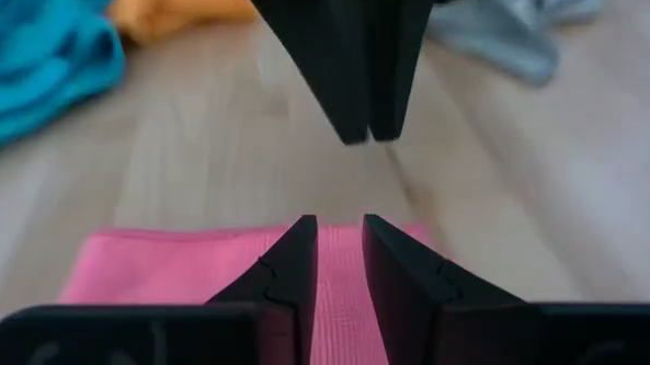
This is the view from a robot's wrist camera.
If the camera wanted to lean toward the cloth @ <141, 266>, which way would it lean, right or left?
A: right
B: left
B: left
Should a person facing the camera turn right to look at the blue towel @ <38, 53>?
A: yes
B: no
A: yes
